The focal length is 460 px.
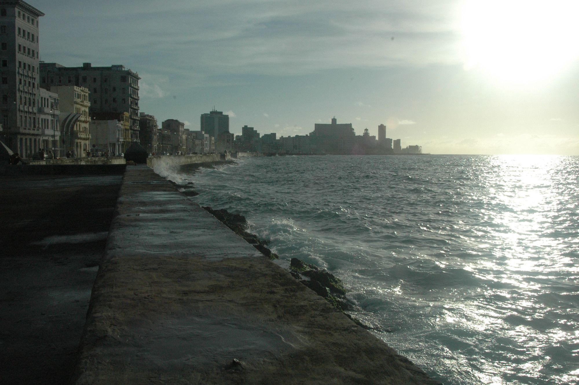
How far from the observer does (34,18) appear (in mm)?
60875

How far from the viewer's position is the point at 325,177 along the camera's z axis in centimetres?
4638

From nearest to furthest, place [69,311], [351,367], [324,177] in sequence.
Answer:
[351,367], [69,311], [324,177]

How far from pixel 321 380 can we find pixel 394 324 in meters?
4.35

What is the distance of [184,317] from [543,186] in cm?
4279

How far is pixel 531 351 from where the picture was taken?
5199 millimetres

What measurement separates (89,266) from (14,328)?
5.65 feet

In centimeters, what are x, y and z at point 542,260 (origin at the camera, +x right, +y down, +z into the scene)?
(545, 145, 997)

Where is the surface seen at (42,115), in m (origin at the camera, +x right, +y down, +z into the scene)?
(-31.43, -9.85, 59.00)

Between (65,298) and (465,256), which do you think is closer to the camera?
(65,298)

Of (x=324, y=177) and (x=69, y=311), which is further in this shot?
(x=324, y=177)

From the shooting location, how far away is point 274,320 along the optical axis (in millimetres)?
2316

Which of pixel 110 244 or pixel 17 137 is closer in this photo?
pixel 110 244

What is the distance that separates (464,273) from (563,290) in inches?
61.5

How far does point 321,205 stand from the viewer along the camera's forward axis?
2023 cm

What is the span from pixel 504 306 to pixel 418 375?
18.2ft

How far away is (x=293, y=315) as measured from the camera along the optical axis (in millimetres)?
2389

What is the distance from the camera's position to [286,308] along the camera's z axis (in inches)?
97.7

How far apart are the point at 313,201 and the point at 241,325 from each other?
20.2 m

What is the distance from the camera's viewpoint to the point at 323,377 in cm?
178

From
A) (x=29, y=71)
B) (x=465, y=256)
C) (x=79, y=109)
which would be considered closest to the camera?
(x=465, y=256)

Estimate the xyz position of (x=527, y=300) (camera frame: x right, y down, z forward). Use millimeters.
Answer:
(3620, 1633, 7043)

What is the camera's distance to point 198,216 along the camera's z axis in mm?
5824
